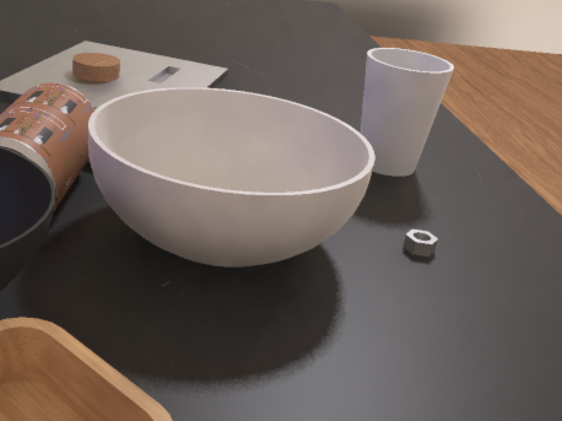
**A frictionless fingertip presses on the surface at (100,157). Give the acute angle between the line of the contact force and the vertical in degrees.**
88 deg

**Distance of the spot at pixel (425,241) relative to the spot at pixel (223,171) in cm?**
16 centimetres

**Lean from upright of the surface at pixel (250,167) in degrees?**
43 deg

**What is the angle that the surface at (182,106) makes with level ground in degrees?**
85 deg

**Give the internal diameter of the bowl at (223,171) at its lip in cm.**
18 centimetres

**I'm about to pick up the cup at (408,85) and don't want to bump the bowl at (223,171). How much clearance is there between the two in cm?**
9 centimetres

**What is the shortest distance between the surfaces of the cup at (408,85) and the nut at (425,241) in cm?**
12 centimetres

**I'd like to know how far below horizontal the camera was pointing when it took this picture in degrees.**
25 deg

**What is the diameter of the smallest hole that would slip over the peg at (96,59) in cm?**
5 centimetres

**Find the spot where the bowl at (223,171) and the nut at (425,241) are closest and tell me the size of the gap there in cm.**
5 centimetres

